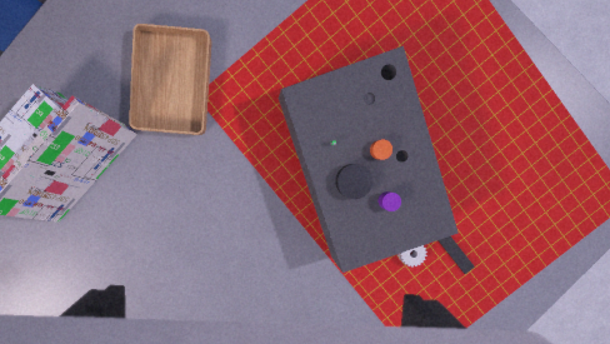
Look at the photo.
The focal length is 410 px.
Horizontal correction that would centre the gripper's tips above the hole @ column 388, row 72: 197 millimeters
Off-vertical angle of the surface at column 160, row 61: 90°
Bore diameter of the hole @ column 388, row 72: 17 millimeters
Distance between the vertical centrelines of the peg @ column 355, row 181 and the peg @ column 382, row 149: 44 millimeters
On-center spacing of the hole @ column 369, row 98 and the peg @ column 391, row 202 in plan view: 112 millimeters
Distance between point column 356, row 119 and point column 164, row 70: 241 millimeters
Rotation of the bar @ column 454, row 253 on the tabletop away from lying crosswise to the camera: 51°
